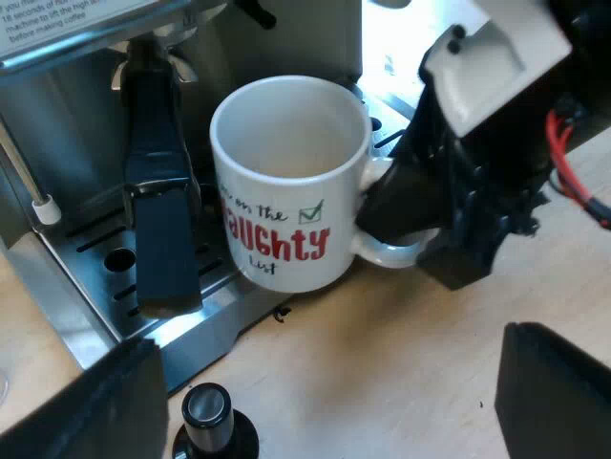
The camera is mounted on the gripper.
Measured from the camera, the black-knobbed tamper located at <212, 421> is 11.3 inches away.
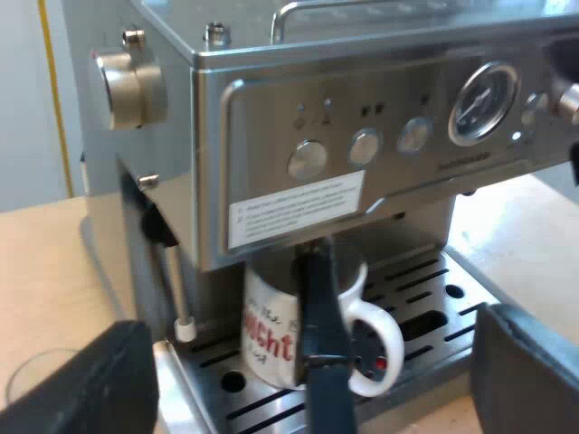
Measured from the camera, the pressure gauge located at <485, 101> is 10.9 inches away.
